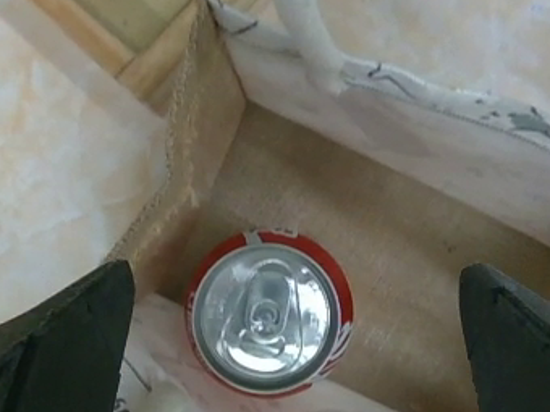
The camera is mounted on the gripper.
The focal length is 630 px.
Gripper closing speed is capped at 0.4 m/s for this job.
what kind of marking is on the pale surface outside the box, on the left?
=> It has a soft, marble-like mottling in cream and pale orange.
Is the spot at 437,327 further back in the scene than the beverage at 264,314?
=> yes
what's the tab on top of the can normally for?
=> Opening the can
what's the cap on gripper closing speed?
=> The gripper closing speed is capped at 0.4 m/s.
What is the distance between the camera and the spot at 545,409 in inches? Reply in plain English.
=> Roughly 3.8 inches.
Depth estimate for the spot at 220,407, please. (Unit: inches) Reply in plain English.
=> Looks like 9.5 inches.
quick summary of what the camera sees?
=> A top-down view of a red and silver drink can standing in a corner of an open box, with dark gripper fingers at both sides of the frame.
